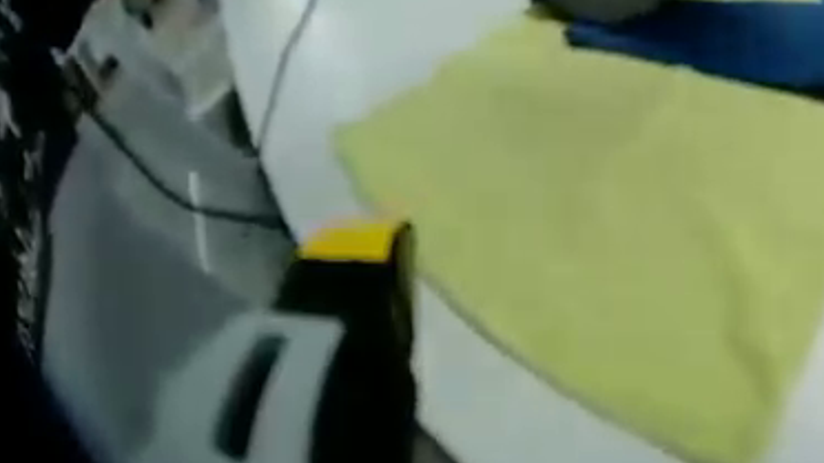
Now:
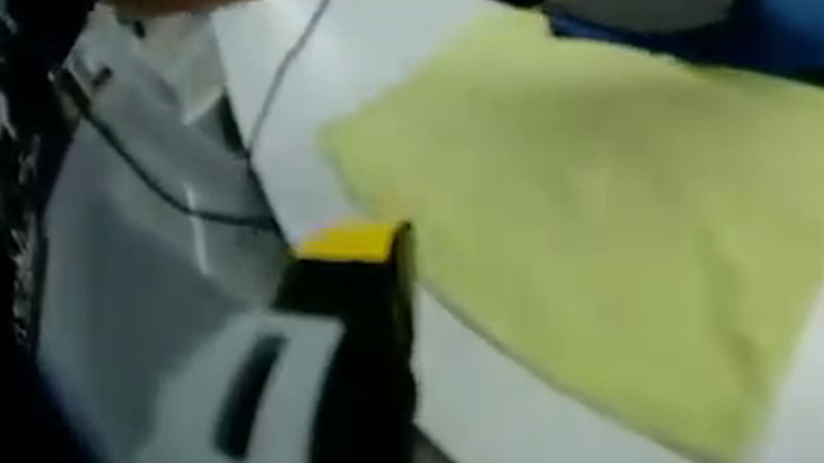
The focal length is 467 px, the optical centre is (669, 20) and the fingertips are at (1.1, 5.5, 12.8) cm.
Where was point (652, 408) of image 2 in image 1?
[654, 412]
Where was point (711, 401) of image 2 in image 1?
[725, 413]
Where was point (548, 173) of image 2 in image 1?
[557, 178]
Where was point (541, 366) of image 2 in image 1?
[544, 368]
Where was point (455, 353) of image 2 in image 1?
[456, 354]
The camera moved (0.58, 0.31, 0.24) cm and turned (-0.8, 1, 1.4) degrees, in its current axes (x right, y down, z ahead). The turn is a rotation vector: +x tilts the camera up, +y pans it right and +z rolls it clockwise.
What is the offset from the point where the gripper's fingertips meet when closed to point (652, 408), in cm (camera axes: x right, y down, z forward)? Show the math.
Same point in image 1: (654, 412)
Lens distortion: too large to triangulate
Depth ≈ 13.5 cm
Right of the camera ≈ -0.7 cm
Down from the camera ≈ 15.1 cm
Offset = (right, down, depth) - fingertips = (-0.7, 15.1, 13.5) - (1.1, 5.5, 12.8) = (-1.8, 9.6, 0.7) cm
Is that point where the fingertips would close? no
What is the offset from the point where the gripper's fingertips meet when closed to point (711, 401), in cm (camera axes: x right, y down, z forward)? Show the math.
Same point in image 1: (725, 413)
Lens distortion: too large to triangulate
Depth ≈ 13.5 cm
Right of the camera ≈ 1.6 cm
Down from the camera ≈ 14.7 cm
Offset = (right, down, depth) - fingertips = (1.6, 14.7, 13.5) - (1.1, 5.5, 12.8) = (0.5, 9.2, 0.7) cm
Is that point where the fingertips would close? no
